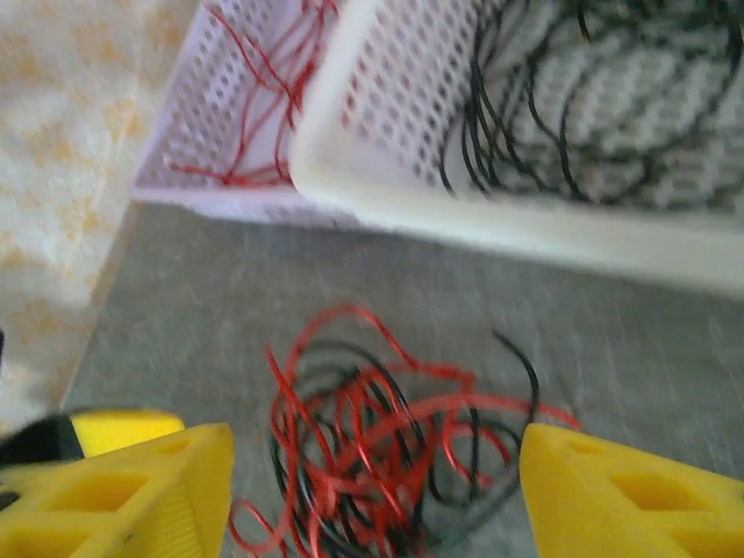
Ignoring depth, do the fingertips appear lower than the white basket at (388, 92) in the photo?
yes

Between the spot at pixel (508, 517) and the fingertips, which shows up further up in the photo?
the fingertips

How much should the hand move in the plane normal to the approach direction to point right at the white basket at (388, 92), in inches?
0.3 inches right, 2.1 inches up

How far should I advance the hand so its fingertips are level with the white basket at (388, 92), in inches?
8.2 inches

